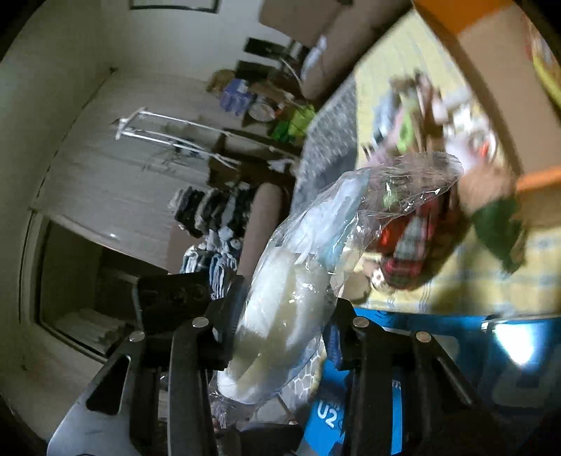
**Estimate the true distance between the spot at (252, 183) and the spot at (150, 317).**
112.1 centimeters

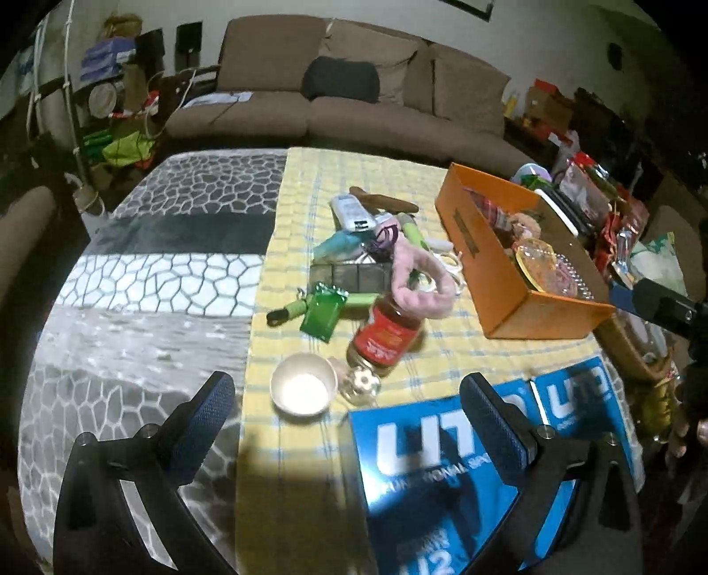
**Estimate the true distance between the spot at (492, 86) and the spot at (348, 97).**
96.5 centimeters

